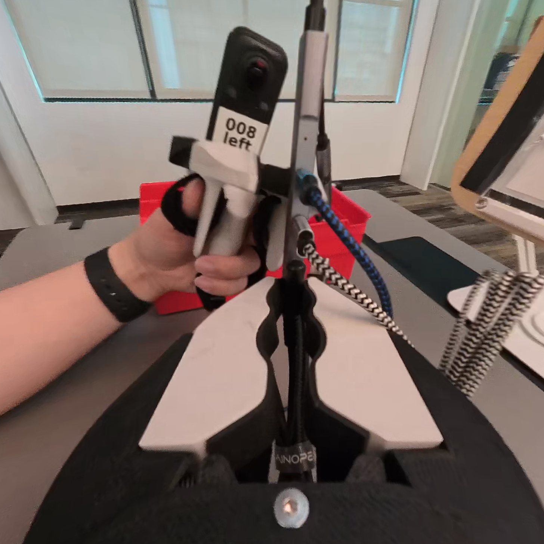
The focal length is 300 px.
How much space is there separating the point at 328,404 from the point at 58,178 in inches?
118.48

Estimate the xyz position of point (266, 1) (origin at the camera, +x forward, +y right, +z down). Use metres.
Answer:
(2.470, -0.015, -1.997)

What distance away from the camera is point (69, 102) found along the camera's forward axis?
2.344m

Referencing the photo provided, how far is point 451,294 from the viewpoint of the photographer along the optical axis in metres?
0.402

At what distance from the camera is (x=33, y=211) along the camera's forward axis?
222.8cm

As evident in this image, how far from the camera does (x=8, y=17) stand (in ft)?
6.858

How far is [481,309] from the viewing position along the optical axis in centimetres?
12.4

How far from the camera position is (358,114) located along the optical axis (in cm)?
298.7

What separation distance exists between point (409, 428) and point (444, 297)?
0.401 meters

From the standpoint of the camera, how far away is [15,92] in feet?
7.339

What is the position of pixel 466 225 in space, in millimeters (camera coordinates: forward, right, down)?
(2400, 1627, -368)

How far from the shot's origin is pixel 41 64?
227.4 cm

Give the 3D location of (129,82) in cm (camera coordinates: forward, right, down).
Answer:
(244.9, -101.4, -136.2)

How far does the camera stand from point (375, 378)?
74mm

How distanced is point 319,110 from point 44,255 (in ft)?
1.844

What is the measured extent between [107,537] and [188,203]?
17.2cm

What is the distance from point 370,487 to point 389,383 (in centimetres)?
2.9

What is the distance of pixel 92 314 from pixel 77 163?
8.919ft
